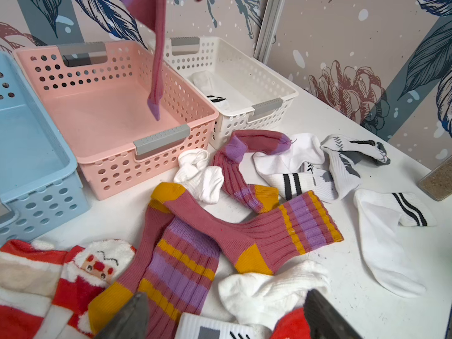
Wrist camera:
If a hook dragged the pink basket at (147,147) horizontally until it lined up with the picture's centre, would it move right or left?
right

From the camera's own point of view, is the pink basket at (147,147) toward its right or left?
left

